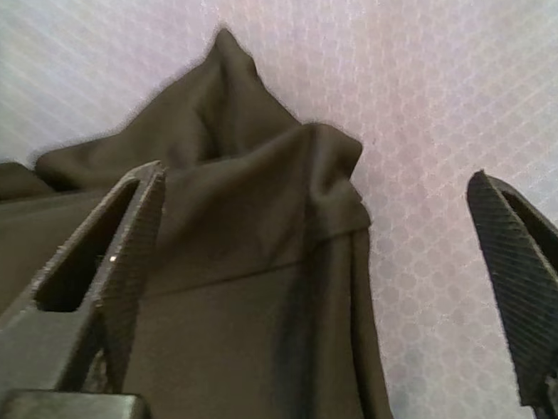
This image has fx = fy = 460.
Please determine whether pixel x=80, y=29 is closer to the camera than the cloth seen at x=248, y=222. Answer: no
